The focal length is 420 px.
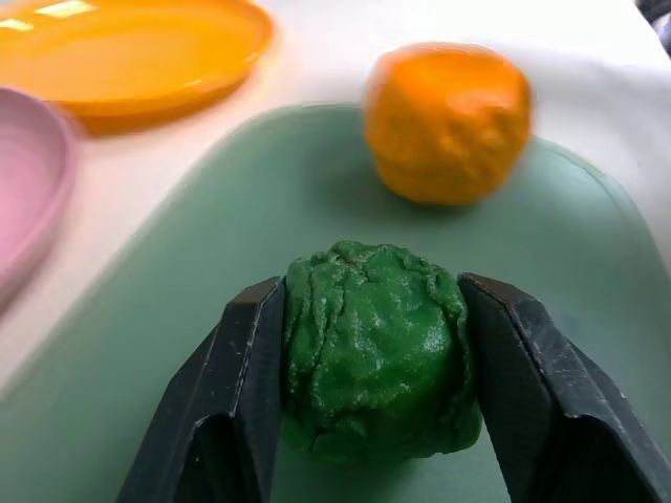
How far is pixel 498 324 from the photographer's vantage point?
78 millimetres

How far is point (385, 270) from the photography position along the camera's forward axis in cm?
9.8

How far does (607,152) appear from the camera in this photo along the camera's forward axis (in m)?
0.230

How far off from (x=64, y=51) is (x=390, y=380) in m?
0.339

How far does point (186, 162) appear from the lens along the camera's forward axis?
0.698 feet

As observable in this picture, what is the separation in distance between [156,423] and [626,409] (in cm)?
7.0

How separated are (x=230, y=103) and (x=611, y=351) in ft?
0.773

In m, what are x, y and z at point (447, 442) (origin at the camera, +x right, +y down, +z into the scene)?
(0.024, 0.041, 0.088)

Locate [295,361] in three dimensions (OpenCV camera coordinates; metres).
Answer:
(-0.008, 0.022, 0.083)

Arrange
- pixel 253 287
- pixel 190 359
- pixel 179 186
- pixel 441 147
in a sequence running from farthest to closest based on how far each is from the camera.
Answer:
pixel 179 186
pixel 441 147
pixel 253 287
pixel 190 359

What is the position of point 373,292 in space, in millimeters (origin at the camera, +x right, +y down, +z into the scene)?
(8, 9, 91)

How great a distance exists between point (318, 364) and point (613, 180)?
207 millimetres

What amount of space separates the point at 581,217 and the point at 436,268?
0.426 ft

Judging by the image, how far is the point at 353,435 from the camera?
0.080 meters

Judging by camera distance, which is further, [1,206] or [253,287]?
[1,206]

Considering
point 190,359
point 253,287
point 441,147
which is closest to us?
point 190,359

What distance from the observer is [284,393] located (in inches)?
3.35

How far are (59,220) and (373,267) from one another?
0.149m

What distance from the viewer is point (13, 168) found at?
0.638ft

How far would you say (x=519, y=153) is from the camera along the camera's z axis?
166 millimetres

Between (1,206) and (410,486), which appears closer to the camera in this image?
(410,486)

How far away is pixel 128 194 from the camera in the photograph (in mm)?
194
